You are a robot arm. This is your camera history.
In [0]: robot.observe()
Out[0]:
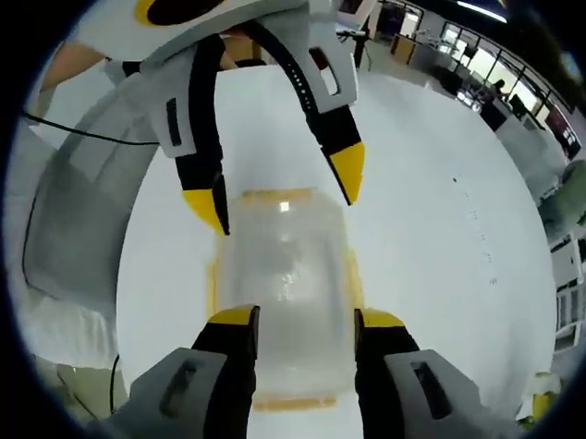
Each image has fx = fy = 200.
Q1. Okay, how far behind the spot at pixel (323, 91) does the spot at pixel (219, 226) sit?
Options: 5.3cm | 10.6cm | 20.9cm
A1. 5.3cm

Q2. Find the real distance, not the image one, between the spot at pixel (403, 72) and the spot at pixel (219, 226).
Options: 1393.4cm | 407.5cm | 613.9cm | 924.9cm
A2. 407.5cm

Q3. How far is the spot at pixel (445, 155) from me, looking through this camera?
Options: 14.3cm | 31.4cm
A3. 31.4cm

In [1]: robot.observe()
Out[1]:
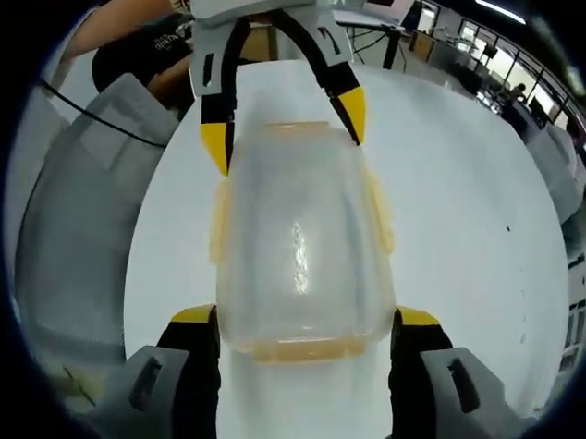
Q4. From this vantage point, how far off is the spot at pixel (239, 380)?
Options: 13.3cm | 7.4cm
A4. 13.3cm

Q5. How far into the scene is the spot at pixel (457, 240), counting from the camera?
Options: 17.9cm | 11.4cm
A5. 17.9cm

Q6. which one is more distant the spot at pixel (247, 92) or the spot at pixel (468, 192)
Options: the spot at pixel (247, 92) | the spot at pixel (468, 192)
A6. the spot at pixel (247, 92)

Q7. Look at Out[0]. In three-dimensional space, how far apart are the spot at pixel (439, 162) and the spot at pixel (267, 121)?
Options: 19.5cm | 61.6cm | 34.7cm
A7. 34.7cm

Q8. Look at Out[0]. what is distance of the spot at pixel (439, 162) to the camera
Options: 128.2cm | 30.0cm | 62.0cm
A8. 30.0cm

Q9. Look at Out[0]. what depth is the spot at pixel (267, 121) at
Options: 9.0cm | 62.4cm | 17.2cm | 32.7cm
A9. 32.7cm

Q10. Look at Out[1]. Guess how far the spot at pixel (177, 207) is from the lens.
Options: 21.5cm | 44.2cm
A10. 21.5cm

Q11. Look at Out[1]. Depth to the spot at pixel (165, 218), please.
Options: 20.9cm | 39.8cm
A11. 20.9cm

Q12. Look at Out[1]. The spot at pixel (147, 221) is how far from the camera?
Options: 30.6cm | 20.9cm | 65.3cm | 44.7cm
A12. 20.9cm

